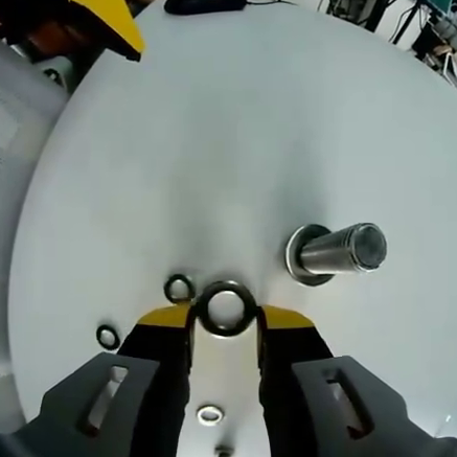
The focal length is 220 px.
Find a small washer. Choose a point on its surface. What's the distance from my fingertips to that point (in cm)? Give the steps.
Where the fingertips would meet: at (223, 312), depth ≈ 12.5 cm
Small washer: at (179, 278), depth ≈ 12.5 cm
Ahead = object depth − fingertip depth = 12.5 − 12.5 = 0.0 cm
Right of the fingertips ≈ -2.6 cm
Down from the fingertips ≈ -2.2 cm
Total distance = √(ahead² + right² + down²) = √(0.0² + (-2.6)² + (-2.2)²) = 3.4 cm
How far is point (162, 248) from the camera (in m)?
0.13
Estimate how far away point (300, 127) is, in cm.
15.2
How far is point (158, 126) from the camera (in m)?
0.15
